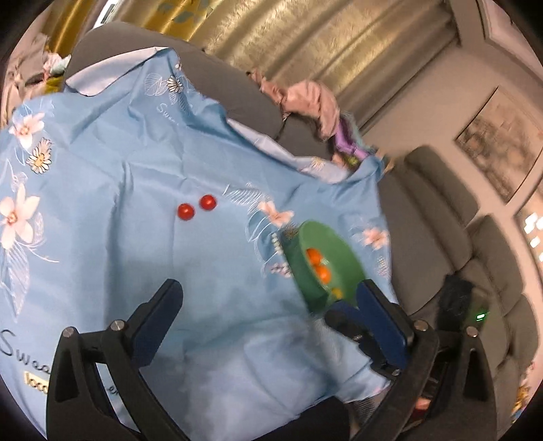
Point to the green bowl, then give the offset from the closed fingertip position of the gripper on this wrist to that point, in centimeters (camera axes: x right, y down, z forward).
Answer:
(343,258), offset (16.7, 5.1, 33.7)

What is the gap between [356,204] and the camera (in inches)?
33.96

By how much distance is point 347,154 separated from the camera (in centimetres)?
81.0

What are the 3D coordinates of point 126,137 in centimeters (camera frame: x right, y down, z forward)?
(-28.9, -16.6, 31.3)

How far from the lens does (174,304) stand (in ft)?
0.313

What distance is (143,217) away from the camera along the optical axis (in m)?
0.259

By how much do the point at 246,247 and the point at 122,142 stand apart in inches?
12.43

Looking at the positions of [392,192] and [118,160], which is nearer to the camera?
[118,160]

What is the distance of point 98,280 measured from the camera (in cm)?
14.7

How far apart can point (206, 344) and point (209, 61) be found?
2.237 ft

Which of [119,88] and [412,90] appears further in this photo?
[412,90]

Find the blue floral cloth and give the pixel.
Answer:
(102,190)

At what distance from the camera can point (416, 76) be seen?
3.501 ft

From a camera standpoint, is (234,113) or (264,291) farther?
(234,113)

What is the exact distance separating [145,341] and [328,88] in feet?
4.535

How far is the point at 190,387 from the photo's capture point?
0.476 ft

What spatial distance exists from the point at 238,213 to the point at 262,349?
0.255 metres

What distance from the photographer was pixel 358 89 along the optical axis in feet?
3.696

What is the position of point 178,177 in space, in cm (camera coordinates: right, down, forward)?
(-15.9, -7.5, 32.1)
